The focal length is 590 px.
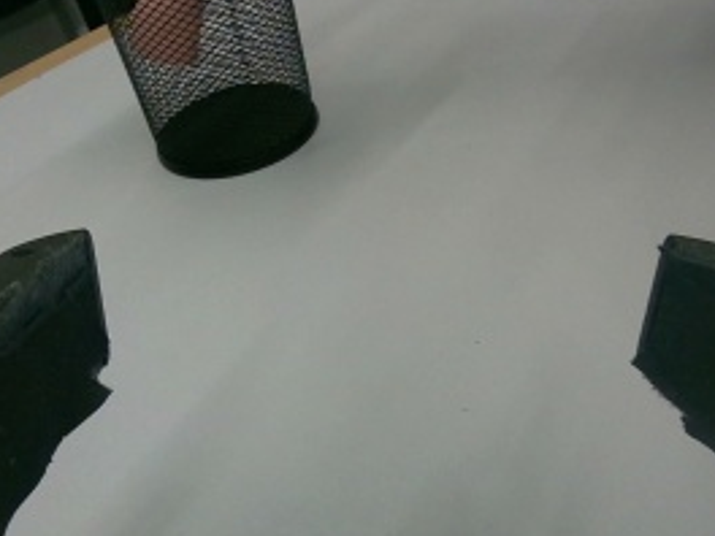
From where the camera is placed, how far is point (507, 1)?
0.385 meters

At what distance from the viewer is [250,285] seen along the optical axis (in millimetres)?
213

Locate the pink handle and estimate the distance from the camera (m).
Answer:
[169,9], 0.234 m

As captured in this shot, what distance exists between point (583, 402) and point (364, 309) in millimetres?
73

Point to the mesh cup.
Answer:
(218, 66)

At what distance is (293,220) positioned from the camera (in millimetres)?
239

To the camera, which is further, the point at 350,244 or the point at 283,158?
the point at 283,158

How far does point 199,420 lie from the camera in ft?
0.560

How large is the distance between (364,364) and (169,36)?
0.161m

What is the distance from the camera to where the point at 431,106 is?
0.967ft

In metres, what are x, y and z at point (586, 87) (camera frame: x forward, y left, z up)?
(0.288, -0.109, 0.086)

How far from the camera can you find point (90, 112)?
348 mm

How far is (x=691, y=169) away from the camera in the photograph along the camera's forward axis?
0.756ft

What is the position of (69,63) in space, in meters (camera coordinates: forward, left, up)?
(0.419, 0.210, 0.149)

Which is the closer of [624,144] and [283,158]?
[624,144]

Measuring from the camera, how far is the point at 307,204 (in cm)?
24.6

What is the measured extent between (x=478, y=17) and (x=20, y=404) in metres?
0.366

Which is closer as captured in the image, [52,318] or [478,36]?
[52,318]

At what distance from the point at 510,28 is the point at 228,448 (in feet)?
0.972
